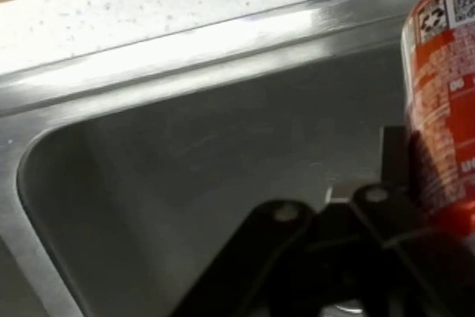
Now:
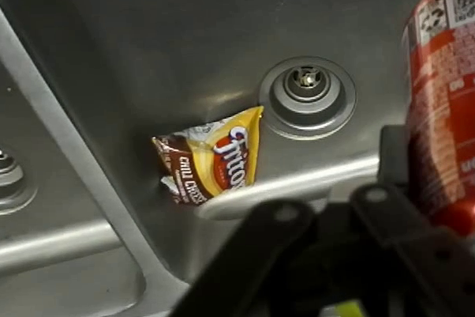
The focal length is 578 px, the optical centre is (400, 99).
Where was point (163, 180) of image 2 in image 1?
out of view
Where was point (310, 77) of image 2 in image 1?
hidden
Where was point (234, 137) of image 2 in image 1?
out of view
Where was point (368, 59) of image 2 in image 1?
hidden
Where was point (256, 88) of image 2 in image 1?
hidden
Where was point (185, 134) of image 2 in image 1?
out of view
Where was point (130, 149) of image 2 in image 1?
out of view
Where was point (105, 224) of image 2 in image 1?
out of view
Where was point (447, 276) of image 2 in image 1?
on the gripper
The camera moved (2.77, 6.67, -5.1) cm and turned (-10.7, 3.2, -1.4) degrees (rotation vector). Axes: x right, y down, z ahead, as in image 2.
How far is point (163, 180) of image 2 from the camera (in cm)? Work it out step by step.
Same point in image 1: out of view, so can't triangulate
Estimated depth ≈ 64.1 cm
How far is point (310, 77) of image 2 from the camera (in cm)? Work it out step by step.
Same point in image 1: hidden, so can't triangulate
Estimated depth ≈ 63.8 cm
